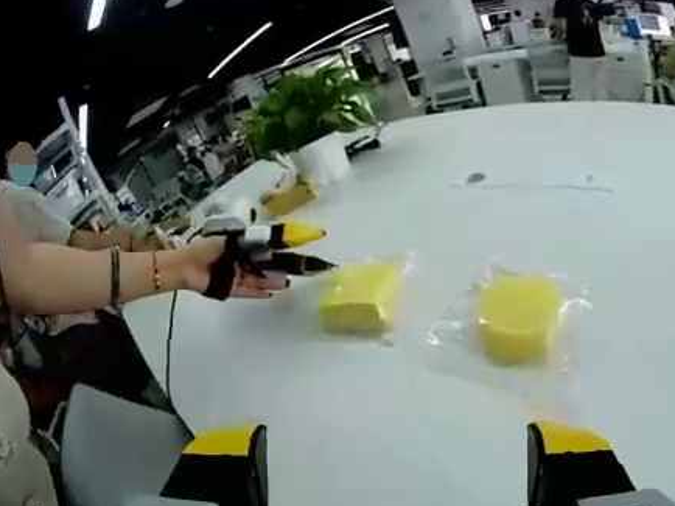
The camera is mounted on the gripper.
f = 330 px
Give an estimate of the distance between the surface at [339, 47] and the surface at [282, 268].
approx. 600.8cm
From where the camera sits, does the surface at [433, 257] lie nearer than the surface at [274, 209]?
yep
Depth estimate for the surface at [241, 374], please.
approx. 41.5cm
